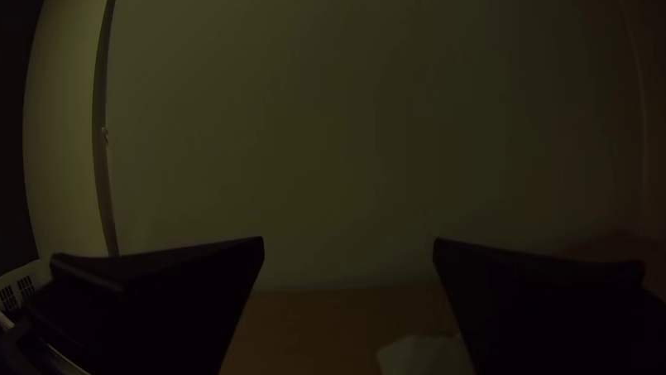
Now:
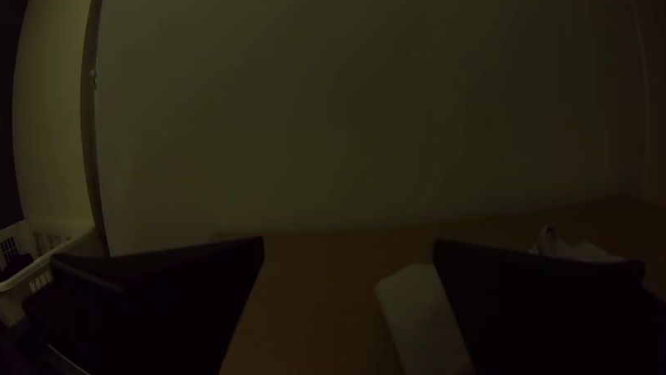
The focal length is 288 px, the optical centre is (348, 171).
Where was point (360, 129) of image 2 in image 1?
[365, 201]
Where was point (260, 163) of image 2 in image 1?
[273, 232]
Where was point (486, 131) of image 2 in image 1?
[485, 193]
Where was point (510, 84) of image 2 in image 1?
[509, 146]
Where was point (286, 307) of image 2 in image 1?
[305, 370]
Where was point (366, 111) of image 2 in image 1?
[371, 184]
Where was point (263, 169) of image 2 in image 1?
[277, 237]
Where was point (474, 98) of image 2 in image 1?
[473, 163]
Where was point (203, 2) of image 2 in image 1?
[210, 75]
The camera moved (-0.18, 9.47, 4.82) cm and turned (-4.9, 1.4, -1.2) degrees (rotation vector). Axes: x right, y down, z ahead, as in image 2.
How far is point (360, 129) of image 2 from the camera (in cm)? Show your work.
In image 1: (365, 201)
Lens distortion: small
Without the rotation = (365, 201) rotated by (4.9, -1.4, 1.2) degrees = (358, 177)
Shift in y = 177 - 129 = 48 px
Pixels from centre = 177 - 171 = 6 px
Depth = (focal length * move down - pixels from centre * move ahead) / shift = (288 * 9.47 - 6 * 4.82) / 48 = (2727.36 - 28.92) / 48 = 2698.44 / 48 = 56.2 cm
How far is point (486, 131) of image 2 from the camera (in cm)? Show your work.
In image 1: (485, 193)
Lens distortion: too large to triangulate
Depth ~ 58.1 cm
